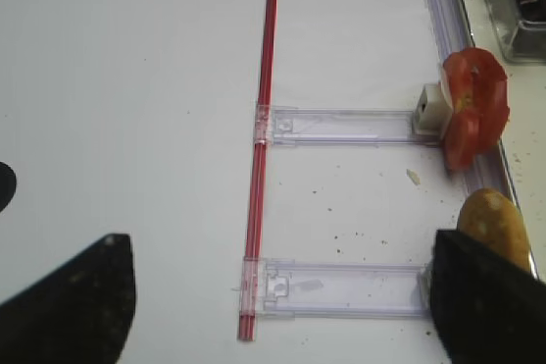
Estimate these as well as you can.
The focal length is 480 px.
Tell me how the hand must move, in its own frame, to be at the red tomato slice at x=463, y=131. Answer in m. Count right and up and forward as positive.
[0.131, -0.040, 0.220]
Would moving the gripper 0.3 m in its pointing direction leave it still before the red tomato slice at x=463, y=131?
Nope.
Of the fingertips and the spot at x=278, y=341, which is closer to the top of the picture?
The fingertips.
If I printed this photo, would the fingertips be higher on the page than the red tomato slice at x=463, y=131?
Nope.
